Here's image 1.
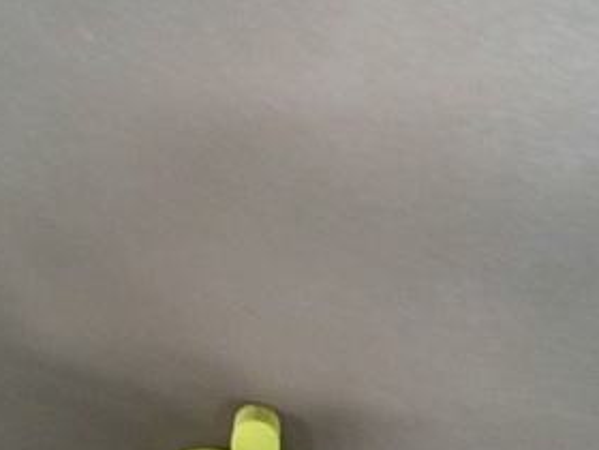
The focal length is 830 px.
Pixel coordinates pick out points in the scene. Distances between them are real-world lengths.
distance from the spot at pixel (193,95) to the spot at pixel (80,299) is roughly four centimetres
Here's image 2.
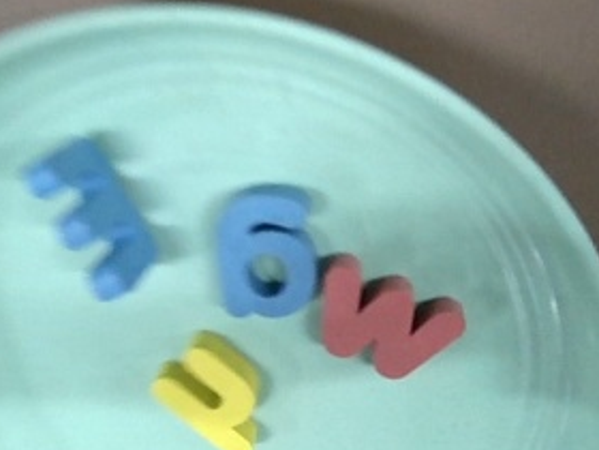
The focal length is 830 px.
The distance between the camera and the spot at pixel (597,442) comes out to twenty centimetres.
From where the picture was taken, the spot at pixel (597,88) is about nineteen centimetres away.
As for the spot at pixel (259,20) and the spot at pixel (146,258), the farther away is the spot at pixel (146,258).
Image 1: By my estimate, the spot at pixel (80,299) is fifteen centimetres from the camera.
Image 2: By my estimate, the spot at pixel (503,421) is twenty-two centimetres from the camera.
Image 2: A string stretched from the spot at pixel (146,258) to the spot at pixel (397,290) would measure six centimetres.
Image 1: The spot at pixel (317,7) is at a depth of thirteen centimetres.
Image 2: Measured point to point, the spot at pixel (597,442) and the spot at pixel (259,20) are twelve centimetres apart.
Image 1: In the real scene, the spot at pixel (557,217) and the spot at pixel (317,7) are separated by five centimetres, point to point.
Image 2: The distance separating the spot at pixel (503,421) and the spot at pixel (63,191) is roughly thirteen centimetres.
